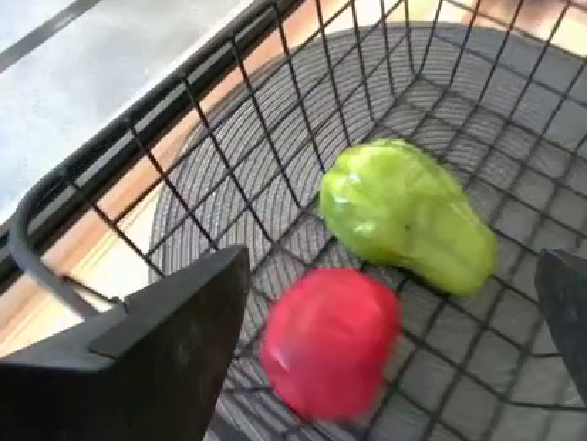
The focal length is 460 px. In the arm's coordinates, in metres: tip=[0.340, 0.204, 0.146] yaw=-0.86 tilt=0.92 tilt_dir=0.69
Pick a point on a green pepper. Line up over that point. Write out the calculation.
Green pepper: at (410, 218)
Spot straight below the gripper: (379, 366)
Offset right in the picture ≈ 0.017 m
Offset up in the picture ≈ 0.070 m
Picture right, in the arm's axes = (cos(yaw), sin(yaw)) = (cos(-0.86), sin(-0.86)) = (0.652, -0.758)
Picture up, in the arm's axes = (-sin(yaw), cos(yaw)) = (0.758, 0.652)
Move = offset right × picture right + offset up × picture up = 0.017 × (0.652, -0.758) + 0.070 × (0.758, 0.652) = (0.064, 0.033) m
Target = tip + move = (0.340, 0.204) + (0.064, 0.033) = (0.404, 0.237) m
Length of the move = √(0.064² + 0.033²) = 0.072 m
Lined up before the move (within 0.02 m)? 0.072 ≥ 0.02, so no
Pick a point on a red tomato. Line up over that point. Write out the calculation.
Red tomato: at (329, 336)
Spot straight below the gripper: (379, 366)
Offset right in the picture ≈ -0.022 m
Offset up in the picture ≈ 0.010 m
Picture right, in the arm's axes = (cos(yaw), sin(yaw)) = (cos(-0.86), sin(-0.86)) = (0.652, -0.758)
Picture up, in the arm's axes = (-sin(yaw), cos(yaw)) = (0.758, 0.652)
Move = offset right × picture right + offset up × picture up = -0.022 × (0.652, -0.758) + 0.010 × (0.758, 0.652) = (-0.007, 0.023) m
Target = tip + move = (0.340, 0.204) + (-0.007, 0.023) = (0.333, 0.227) m
Length of the move = √((-0.007)² + 0.023²) = 0.024 m
Lined up before the move (within 0.02 m)? 0.024 ≥ 0.02, so no
